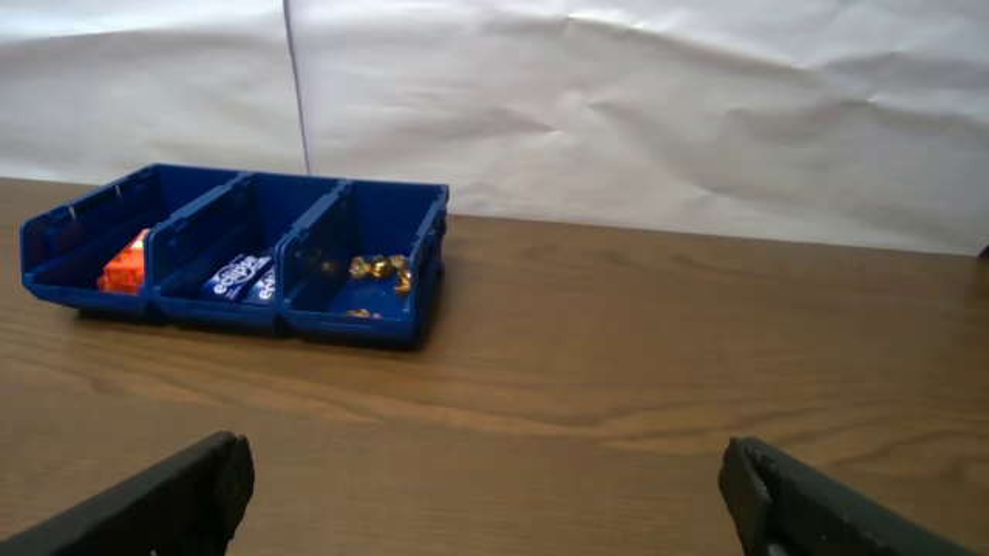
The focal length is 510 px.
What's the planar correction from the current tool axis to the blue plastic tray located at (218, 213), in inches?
left 9.5 in / down 3.1 in
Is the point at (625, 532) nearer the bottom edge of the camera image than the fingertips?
yes
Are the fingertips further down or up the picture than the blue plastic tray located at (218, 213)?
down
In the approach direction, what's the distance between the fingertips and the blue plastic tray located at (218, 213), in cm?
33.2 cm
